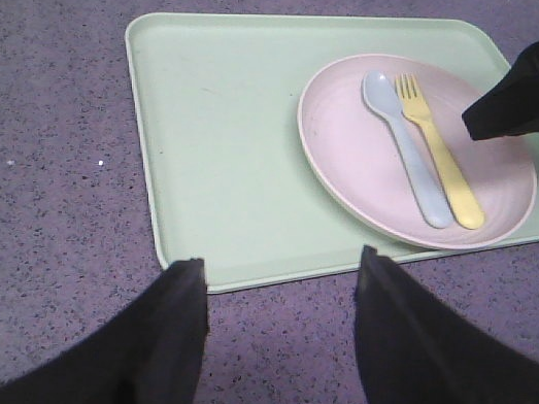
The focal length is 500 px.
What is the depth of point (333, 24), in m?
0.510
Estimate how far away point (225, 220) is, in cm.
35.1
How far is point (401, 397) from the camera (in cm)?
8.8
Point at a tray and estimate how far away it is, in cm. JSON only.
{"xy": [237, 199], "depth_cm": 36.3}
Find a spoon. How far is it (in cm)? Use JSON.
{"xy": [379, 96], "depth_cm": 44.7}
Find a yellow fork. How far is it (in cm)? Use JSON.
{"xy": [464, 205], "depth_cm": 38.8}
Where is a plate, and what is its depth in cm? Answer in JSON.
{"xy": [349, 148], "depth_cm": 41.2}
